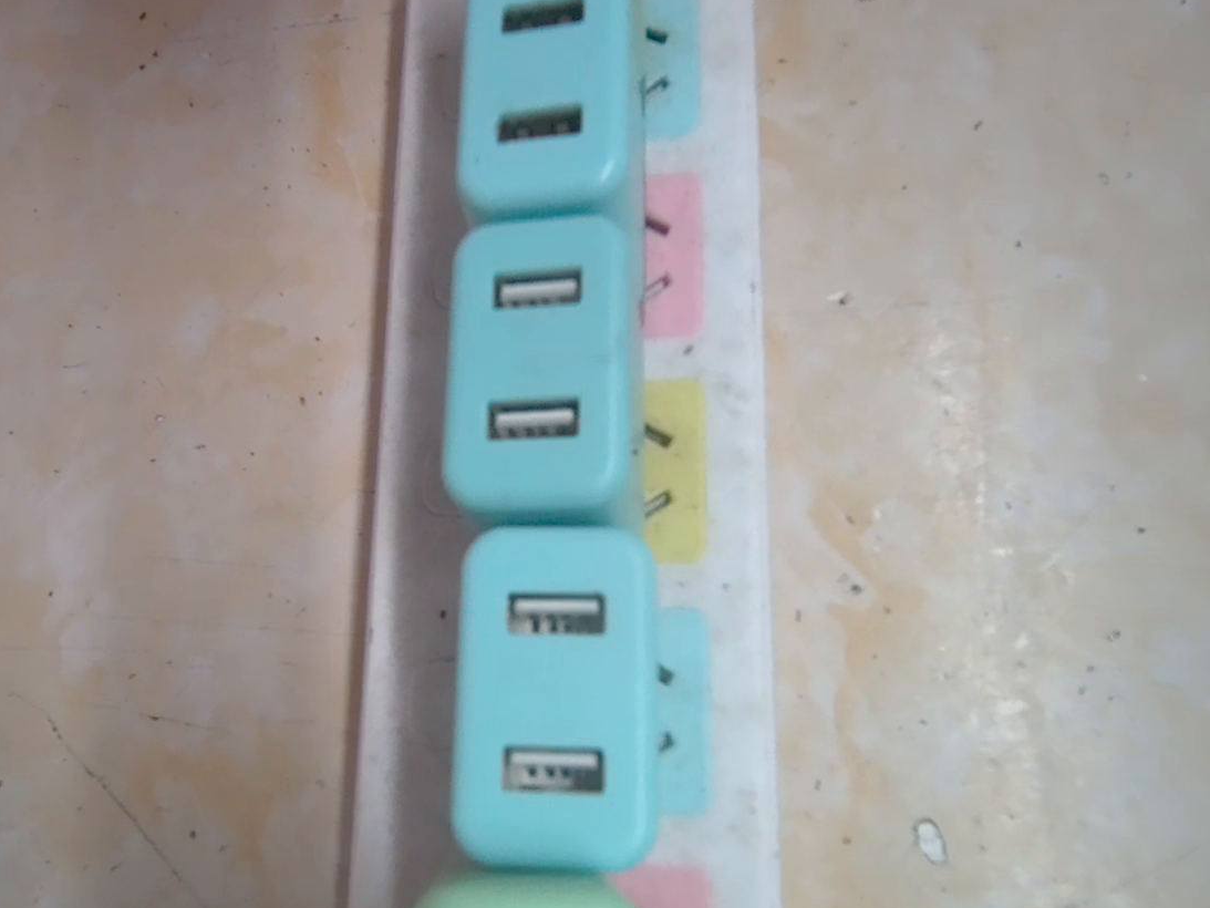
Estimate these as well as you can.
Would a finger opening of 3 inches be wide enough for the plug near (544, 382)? yes
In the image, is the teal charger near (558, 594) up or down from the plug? down
